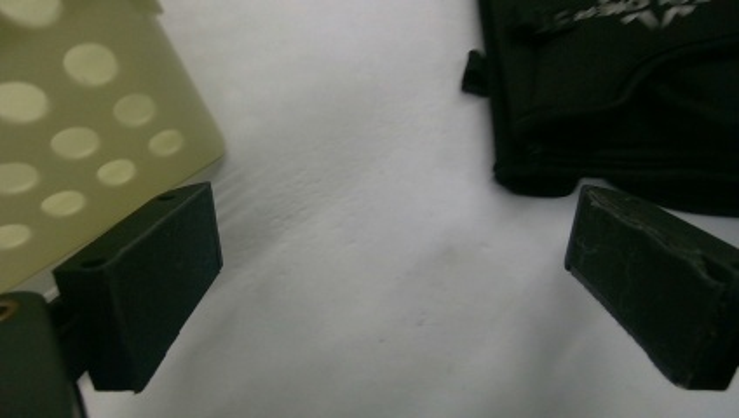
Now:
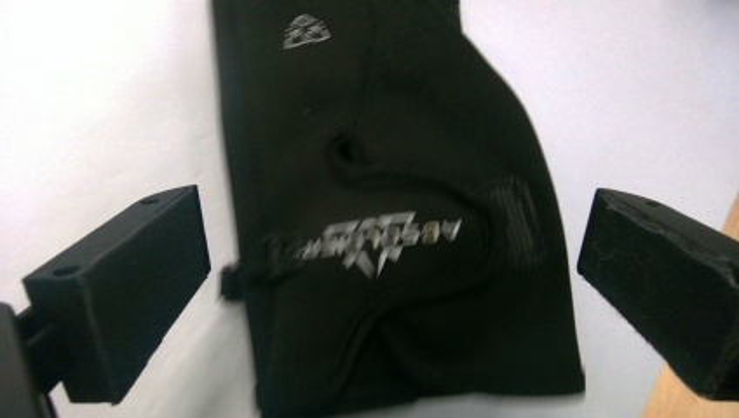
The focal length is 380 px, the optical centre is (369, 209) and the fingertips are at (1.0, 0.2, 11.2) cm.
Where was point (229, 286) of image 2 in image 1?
[474, 74]
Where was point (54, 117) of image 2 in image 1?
out of view
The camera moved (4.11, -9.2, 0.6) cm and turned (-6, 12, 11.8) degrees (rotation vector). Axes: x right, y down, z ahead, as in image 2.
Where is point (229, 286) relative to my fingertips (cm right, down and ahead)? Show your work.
In image 1: (474, 74)
Lens distortion: small
With the camera's turn undone = (474, 74) rotated by (6, -12, -11.8) degrees = (361, 21)
Disparity in y = 21 - 286 = -265 px
Pixels from centre = 21 - 209 = -188 px
Depth = (focal length * move down - pixels from centre * move ahead) / disparity = (380 * (-9.2) - (-188) * 0.6) / (-265) = (-3496 - (-112.8)) / (-265) = -3383.2 / (-265) = 12.8 cm
Right of the camera = (x - centre x) * depth / focal length = (229 - 369) * 12.8 / 380 = -4.7 cm
Down from the camera = (y - centre y) * depth / focal length = (286 - 209) * 12.8 / 380 = 2.6 cm
Offset = (right, down, depth) - fingertips = (-4.7, 2.6, 12.8) - (1.0, 0.2, 11.2) = (-5.7, 2.4, 1.6) cm
Between the fingers? no
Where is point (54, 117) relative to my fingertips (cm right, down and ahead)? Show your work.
In image 1: out of view, so can't triangulate
Depth: about 14.5 cm
Right of the camera: about -12.2 cm
Down from the camera: about -3.6 cm
Offset = (right, down, depth) - fingertips = (-12.2, -3.6, 14.5) - (1.0, 0.2, 11.2) = (-13.2, -3.8, 3.3) cm
Between the fingers? no
